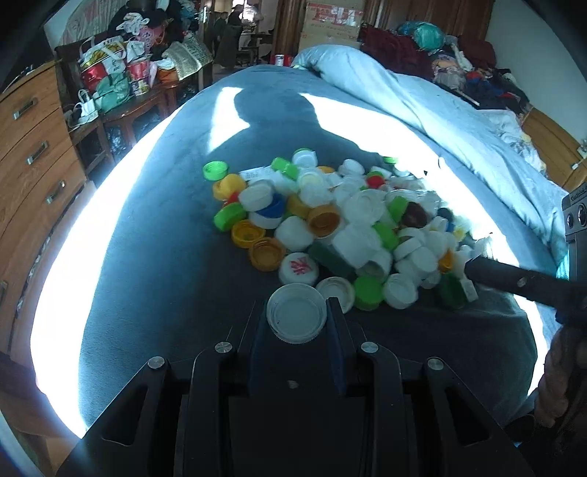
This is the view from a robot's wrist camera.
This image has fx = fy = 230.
The real-world distance between pixel (262, 248) and the white cap at (296, 318) is approximately 9.2 centimetres.
Of the white cap at (296, 318) and pixel (281, 195), the camera is closer to the white cap at (296, 318).
The camera sees pixel (247, 430) at a depth of 11.1 centimetres.
